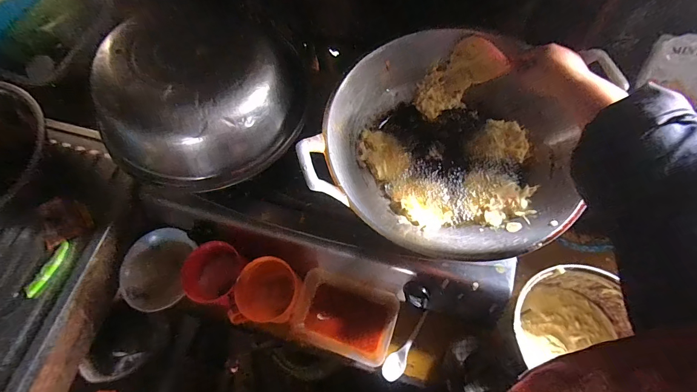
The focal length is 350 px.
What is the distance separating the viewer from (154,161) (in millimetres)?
538

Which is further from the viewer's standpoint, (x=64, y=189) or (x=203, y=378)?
(x=203, y=378)

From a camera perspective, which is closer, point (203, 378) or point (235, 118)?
point (235, 118)

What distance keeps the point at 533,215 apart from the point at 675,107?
8.42 inches

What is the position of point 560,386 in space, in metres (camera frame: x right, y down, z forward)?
(0.202, 0.181, 0.329)

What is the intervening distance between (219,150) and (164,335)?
0.99 m

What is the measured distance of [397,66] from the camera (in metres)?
0.60

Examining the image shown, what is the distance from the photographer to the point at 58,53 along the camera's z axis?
72.6 centimetres

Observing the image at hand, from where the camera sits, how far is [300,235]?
2.067 feet

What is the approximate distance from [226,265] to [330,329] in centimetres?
23.9

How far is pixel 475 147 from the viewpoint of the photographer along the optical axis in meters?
0.59

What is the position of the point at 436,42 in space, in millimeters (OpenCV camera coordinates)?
(150, -262, 590)

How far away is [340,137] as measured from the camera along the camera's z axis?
552 mm

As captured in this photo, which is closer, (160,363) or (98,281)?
(98,281)

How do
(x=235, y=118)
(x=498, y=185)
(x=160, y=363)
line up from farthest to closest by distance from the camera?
(x=160, y=363) > (x=498, y=185) > (x=235, y=118)

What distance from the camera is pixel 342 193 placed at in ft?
1.62

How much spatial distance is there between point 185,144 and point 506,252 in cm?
46.9

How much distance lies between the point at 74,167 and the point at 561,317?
36.59 inches

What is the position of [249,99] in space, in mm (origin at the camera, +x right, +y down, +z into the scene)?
(-146, -142, 512)

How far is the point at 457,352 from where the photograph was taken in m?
0.57

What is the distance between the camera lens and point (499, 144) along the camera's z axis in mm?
590

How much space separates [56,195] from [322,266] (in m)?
0.52

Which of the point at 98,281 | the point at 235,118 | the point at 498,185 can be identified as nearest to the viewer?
the point at 235,118
